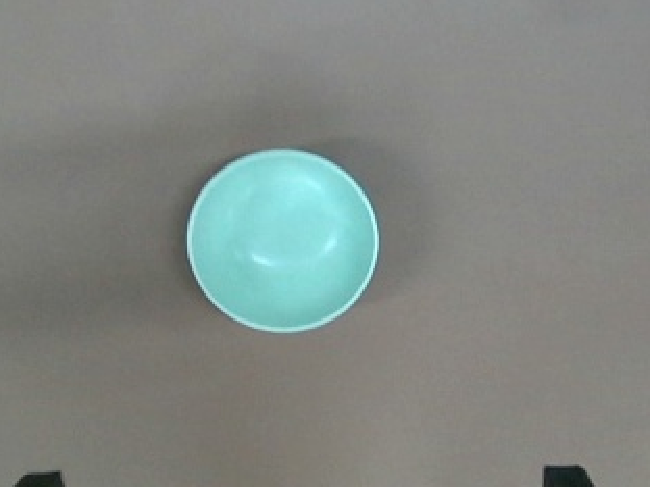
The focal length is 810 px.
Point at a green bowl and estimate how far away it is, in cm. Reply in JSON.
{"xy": [282, 227], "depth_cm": 60.9}
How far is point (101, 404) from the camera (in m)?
0.646
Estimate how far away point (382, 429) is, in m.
0.662
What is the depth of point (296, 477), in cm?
67.0
